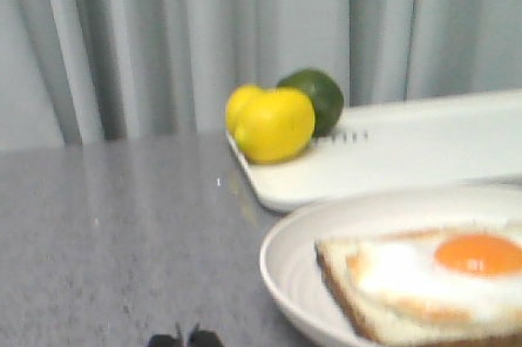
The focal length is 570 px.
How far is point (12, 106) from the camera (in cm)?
64.8
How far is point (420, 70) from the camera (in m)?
0.666
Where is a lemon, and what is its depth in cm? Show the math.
Pixel: (276, 121)
Opposite edges: (235, 125), (314, 125)
Span in pixels = 314 − 235 = 79 px
Physical span ≈ 7.3 cm
Distance = focal length × physical span / span in pixels = 570 × 7.3 / 79 = 52.7 cm
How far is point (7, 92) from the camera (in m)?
0.640
